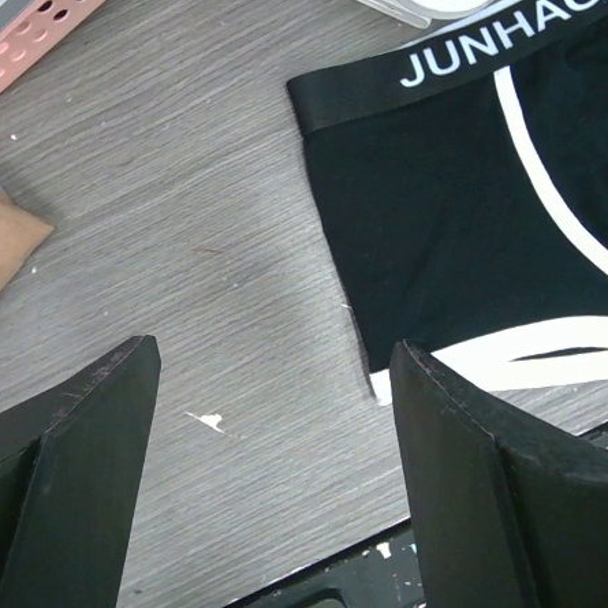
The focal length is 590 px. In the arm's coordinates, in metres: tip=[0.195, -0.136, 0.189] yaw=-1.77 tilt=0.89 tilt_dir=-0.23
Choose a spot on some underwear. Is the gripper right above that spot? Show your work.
Underwear: pixel (584, 163)
Where the gripper would land: (262, 320)
Offset right in the image ≈ 0.175 m
Offset up in the image ≈ 0.085 m
Image right, in the arm's axes = (cos(yaw), sin(yaw)) = (cos(-1.77), sin(-1.77)) = (-0.198, -0.980)
Image up, in the arm's axes = (-sin(yaw), cos(yaw)) = (0.980, -0.198)
Move = offset right × image right + offset up × image up = 0.175 × (-0.198, -0.980) + 0.085 × (0.980, -0.198) = (0.049, -0.188) m
Target = tip + move = (0.195, -0.136) + (0.049, -0.188) = (0.244, -0.324) m
Length of the move = √(0.049² + (-0.188)²) = 0.194 m
Lined up (within 0.02 m)? 0.194 ≥ 0.02, so no
